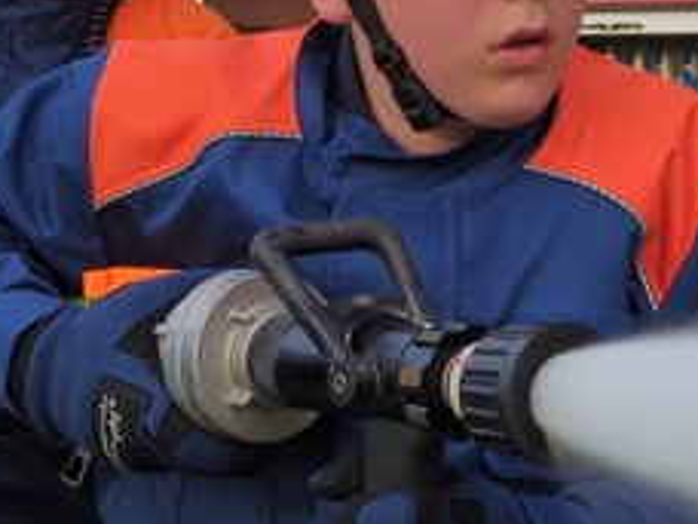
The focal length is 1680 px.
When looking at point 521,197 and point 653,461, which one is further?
point 521,197

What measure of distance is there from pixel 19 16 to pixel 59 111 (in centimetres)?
68

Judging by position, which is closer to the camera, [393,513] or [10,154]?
[393,513]

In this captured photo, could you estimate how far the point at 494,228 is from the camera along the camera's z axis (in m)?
1.67

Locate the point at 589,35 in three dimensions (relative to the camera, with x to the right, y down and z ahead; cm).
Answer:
(164, -156, 1144)

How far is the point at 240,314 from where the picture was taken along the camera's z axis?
146 centimetres

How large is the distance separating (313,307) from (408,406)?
125 mm

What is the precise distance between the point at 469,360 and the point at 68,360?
0.49m

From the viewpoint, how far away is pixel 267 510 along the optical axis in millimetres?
1665

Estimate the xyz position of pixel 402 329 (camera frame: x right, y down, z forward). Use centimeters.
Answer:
(4, 5, 136)

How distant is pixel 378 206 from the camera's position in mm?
1700

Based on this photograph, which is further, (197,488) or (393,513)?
(197,488)

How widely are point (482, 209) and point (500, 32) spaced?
7.0 inches

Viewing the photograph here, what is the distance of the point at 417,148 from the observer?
1773 millimetres

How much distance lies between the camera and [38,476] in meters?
2.32

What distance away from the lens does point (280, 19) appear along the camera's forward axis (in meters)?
25.8

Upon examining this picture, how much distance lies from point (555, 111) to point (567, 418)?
0.56m

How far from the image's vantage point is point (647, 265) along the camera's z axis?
1.65 metres

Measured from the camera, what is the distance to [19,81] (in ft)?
8.10

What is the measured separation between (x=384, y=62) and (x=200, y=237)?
0.28 metres

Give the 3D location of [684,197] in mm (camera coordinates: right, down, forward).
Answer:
(336, -64, 1665)
